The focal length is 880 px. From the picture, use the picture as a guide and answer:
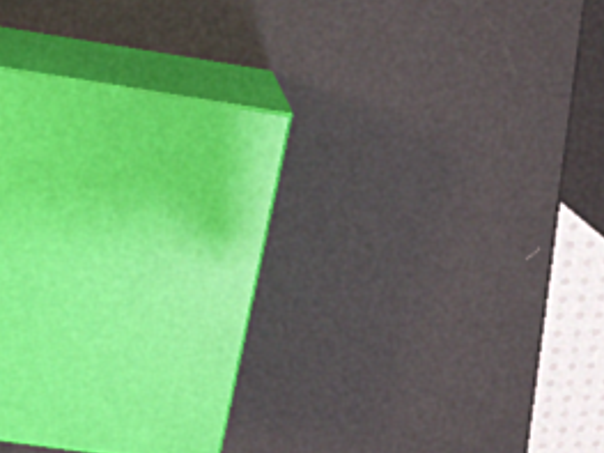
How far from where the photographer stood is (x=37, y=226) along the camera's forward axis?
18.6 centimetres

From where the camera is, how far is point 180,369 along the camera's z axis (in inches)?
7.96

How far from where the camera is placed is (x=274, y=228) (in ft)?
0.802

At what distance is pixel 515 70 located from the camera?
0.238 metres

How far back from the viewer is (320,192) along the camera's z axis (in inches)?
9.54

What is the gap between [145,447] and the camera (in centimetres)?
20.9
